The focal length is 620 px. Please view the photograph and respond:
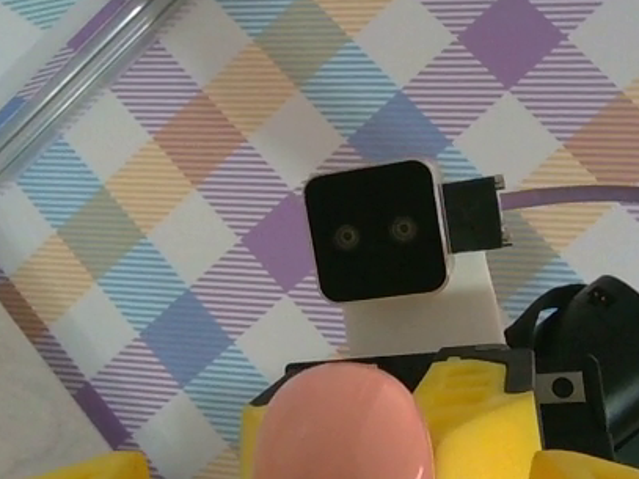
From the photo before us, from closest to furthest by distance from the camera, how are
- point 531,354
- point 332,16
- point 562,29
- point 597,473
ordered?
point 597,473 → point 531,354 → point 562,29 → point 332,16

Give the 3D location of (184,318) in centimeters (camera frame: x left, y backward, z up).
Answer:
(16.6, -76.3, -9.7)

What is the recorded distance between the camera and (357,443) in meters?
0.089

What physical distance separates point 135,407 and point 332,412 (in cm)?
73.3

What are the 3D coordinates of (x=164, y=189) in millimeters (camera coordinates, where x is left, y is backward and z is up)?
(195, -781, 63)

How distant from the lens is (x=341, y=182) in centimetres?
18.9

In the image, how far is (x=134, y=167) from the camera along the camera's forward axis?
31.10 inches

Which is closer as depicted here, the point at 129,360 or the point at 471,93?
the point at 471,93

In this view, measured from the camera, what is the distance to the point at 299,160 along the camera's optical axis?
75.3 cm

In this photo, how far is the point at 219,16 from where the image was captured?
0.785 m

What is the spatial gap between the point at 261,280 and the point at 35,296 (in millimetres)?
302

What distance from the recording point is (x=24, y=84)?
759 millimetres

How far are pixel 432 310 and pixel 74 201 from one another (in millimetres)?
707

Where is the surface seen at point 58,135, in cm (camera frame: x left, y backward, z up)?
(33.8, -81.0, 13.5)

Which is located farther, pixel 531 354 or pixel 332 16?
pixel 332 16

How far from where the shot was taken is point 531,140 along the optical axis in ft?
2.311

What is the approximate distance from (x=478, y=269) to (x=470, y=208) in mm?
19

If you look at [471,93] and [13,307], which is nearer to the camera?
[471,93]

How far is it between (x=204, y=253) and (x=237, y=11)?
0.306 m

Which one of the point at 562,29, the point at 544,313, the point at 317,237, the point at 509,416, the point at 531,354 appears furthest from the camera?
the point at 562,29

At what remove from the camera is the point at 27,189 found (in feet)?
2.669

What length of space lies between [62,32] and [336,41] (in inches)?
12.82

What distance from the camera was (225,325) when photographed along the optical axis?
75.2cm
